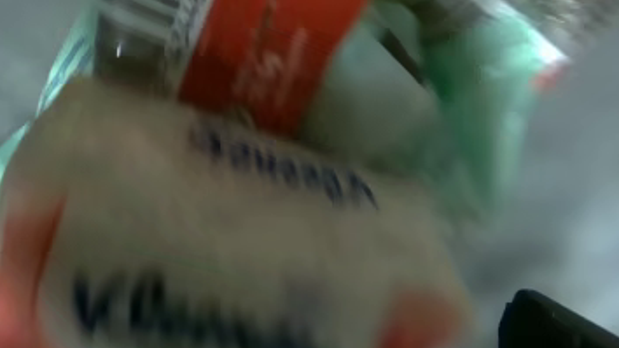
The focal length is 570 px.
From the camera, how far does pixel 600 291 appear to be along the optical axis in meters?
0.166

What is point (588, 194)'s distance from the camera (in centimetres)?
15.3

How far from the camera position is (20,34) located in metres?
0.109

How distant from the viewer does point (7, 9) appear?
0.349ft

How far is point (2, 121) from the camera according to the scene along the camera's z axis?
11.8cm

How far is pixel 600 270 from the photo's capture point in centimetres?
16.4

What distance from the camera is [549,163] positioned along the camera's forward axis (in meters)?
0.147

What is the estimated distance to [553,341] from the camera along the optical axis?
8.8cm
